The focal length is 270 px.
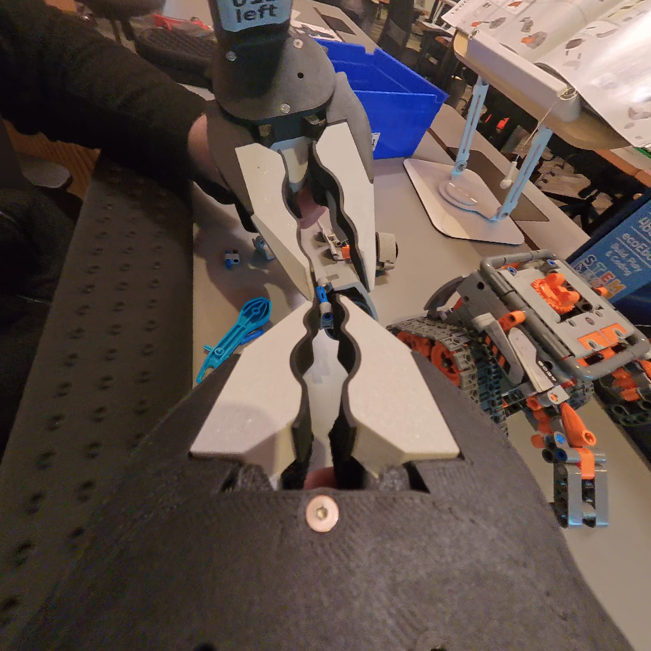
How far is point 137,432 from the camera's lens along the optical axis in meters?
0.17

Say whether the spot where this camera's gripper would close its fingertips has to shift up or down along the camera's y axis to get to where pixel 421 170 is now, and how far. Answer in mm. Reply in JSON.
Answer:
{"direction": "up", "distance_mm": 273}

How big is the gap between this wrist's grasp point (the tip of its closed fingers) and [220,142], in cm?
10.9

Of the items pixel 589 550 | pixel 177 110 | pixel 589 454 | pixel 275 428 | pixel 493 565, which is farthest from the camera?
pixel 177 110

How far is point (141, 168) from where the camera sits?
12.46 inches

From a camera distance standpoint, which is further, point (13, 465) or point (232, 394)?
point (13, 465)

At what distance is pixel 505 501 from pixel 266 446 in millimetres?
52

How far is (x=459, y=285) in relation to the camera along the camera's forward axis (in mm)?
210

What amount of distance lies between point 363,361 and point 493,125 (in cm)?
301.0

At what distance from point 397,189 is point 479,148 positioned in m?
0.36

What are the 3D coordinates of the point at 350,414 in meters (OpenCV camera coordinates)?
(0.007, 0.024, 0.073)

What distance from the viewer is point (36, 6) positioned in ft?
0.79

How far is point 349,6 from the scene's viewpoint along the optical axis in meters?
3.07

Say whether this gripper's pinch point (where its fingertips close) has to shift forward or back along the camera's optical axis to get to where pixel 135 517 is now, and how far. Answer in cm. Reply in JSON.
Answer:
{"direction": "back", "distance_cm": 10.0}

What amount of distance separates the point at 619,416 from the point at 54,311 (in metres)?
0.43

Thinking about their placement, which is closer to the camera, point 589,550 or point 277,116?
point 277,116

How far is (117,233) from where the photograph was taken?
0.26 m

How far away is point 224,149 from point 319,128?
5.9 cm

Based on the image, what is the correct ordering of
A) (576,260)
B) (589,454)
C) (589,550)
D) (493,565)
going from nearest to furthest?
(493,565) → (589,454) → (589,550) → (576,260)

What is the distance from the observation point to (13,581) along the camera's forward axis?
13.0 centimetres

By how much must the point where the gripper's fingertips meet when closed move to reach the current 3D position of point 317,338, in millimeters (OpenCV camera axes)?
(-8, 27, 114)

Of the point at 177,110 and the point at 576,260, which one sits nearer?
the point at 177,110

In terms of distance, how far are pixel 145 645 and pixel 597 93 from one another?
1.487 feet

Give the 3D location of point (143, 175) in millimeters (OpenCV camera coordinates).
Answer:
(-210, -173, 315)

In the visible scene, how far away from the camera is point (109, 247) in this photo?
0.809ft

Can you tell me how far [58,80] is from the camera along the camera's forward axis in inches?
9.96

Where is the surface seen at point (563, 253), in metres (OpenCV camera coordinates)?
(0.397, -0.120, 0.456)
